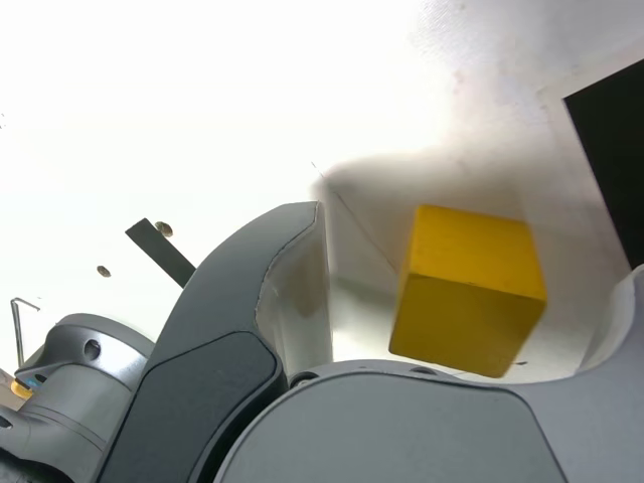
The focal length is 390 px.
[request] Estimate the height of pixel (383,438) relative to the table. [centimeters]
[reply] It's 10.4cm up.
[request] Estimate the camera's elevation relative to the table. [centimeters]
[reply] It's 13.2cm up.
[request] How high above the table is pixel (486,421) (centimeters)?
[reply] It's 9.9cm up.
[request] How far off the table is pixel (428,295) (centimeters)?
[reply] It's 4.0cm up.
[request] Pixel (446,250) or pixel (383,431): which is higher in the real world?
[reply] Pixel (383,431) is higher.
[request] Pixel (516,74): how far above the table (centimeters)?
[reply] It's 0.0cm up.
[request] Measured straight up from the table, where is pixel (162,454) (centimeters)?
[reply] It's 11.1cm up.
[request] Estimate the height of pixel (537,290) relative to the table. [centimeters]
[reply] It's 3.6cm up.
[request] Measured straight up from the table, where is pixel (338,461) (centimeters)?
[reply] It's 10.8cm up.
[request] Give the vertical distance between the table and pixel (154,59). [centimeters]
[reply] It's 0.0cm up.
